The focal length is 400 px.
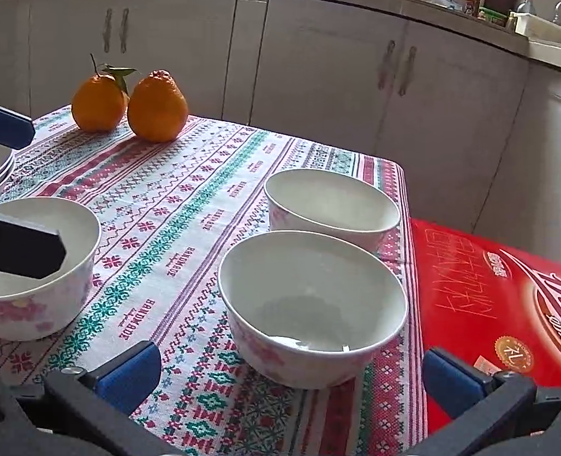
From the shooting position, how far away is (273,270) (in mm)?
265

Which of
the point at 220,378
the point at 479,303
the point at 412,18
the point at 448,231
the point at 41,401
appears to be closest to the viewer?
the point at 41,401

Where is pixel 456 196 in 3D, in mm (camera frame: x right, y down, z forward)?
(543, -104, 1177)

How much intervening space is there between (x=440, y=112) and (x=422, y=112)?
55 mm

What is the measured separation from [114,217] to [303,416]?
0.246 m

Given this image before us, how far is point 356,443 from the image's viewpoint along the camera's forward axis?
19.3cm

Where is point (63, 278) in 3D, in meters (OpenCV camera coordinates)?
(-0.115, 0.025, 0.192)

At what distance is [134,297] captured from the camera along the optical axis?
268mm

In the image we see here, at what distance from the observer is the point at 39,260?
0.381ft

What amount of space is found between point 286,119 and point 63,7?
0.843m

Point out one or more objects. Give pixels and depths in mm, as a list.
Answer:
- red gift box (546, 320): 328 mm

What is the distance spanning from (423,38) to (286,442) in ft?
3.527

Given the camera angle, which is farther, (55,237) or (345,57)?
(345,57)

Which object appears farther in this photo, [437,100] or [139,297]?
[437,100]

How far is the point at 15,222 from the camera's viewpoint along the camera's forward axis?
10.8 centimetres

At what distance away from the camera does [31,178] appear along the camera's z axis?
0.387 m

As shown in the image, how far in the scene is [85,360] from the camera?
0.213 meters

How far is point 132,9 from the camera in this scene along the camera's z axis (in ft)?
3.416
